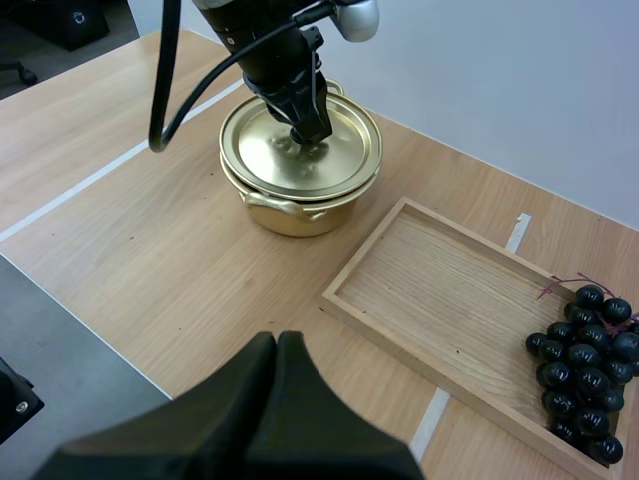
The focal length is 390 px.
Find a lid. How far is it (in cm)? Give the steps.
Pixel: (258, 150)
Endpoints: (221, 152), (381, 144)
Apparent size = √((381 − 221)² + (152 − 144)²) = 160 px
Real size ≈ 16.5 cm
Depth = focal length × real size / apparent size = 390 × 16.5 / 160 = 40.2 cm
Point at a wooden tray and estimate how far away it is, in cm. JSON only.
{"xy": [446, 300], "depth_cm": 38.0}
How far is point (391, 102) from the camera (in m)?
0.543
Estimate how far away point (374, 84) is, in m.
0.540
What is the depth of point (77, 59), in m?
1.745
